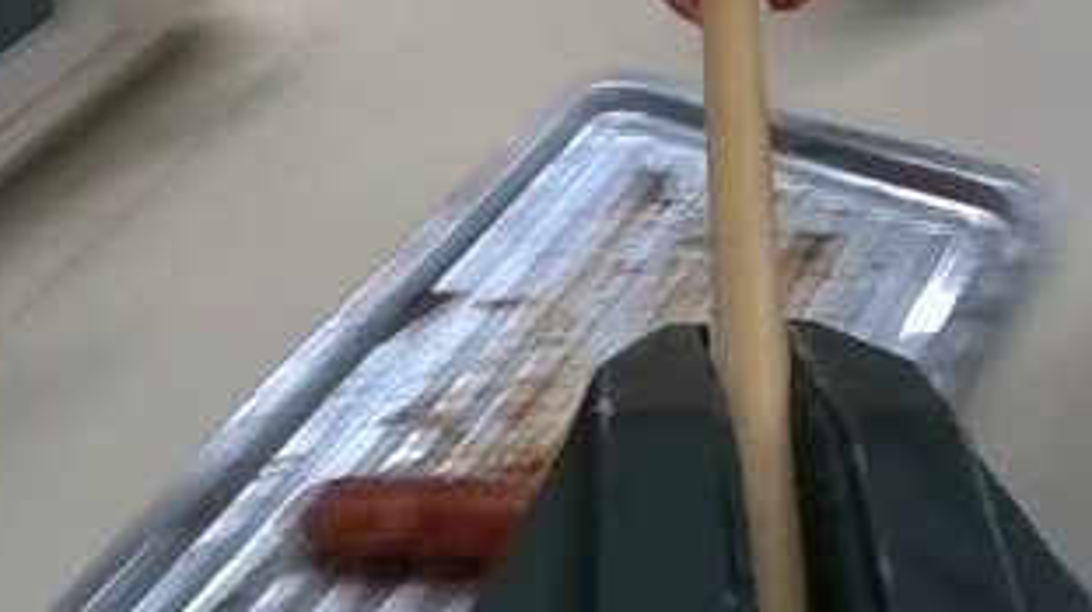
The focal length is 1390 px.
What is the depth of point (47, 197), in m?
0.411
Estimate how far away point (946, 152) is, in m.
0.383
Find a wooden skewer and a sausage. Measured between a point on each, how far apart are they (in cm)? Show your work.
Wooden skewer: pixel (743, 239), depth ≈ 9.9 cm
Sausage: pixel (449, 522), depth ≈ 28.7 cm
Gap in the image plane ≈ 7.1 cm
Depth gap = 28.7 - 9.9 = 18.8 cm
Straight-line distance = √(gap in the image plane² + depth gap²) = √(7.1² + 18.8²) = 20.1 cm
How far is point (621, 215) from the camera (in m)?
0.378
